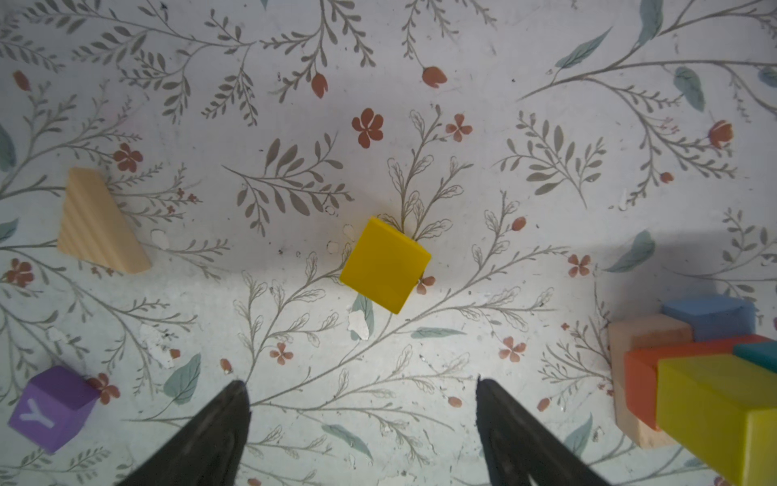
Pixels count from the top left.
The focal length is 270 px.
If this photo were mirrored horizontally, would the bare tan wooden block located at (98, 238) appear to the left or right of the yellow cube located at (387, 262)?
Right.

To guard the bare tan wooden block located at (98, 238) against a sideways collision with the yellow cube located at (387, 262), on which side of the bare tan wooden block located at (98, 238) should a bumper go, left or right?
Right.

